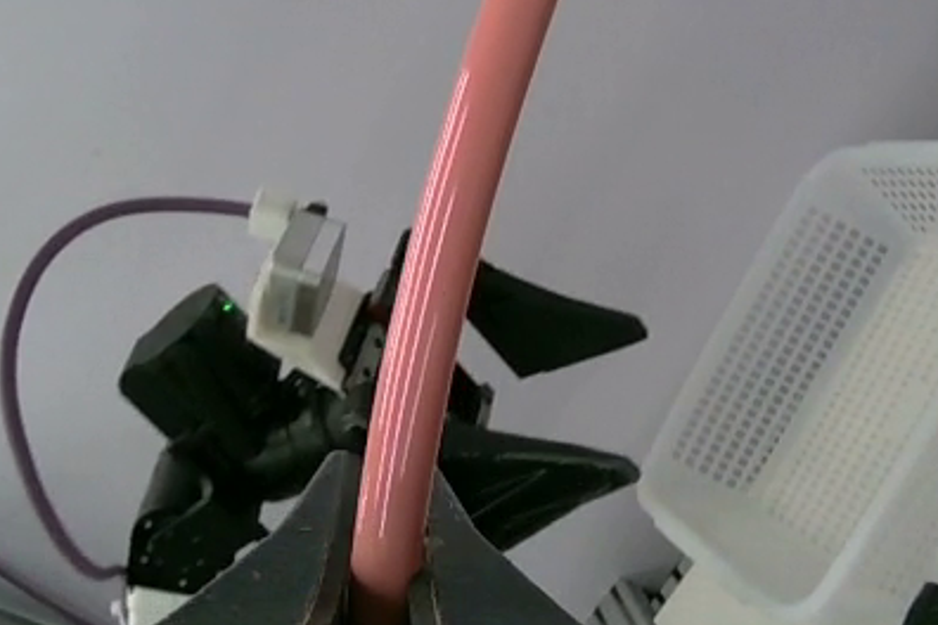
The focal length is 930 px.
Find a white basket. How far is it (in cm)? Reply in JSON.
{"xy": [808, 465], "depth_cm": 78.3}
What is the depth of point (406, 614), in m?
0.089
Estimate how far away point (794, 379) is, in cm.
81.3
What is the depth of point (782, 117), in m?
0.828
